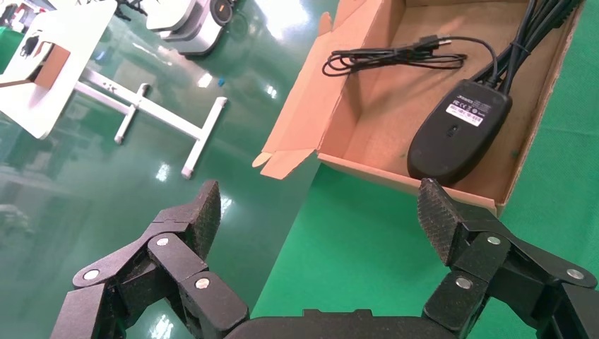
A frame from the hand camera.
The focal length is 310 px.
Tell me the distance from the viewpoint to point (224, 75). 6.3 feet from the camera.
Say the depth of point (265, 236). 4.5 feet.
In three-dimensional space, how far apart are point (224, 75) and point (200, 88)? Just about 0.7 feet.
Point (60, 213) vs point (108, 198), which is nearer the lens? Point (108, 198) is nearer the lens.
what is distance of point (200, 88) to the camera 6.6 feet.
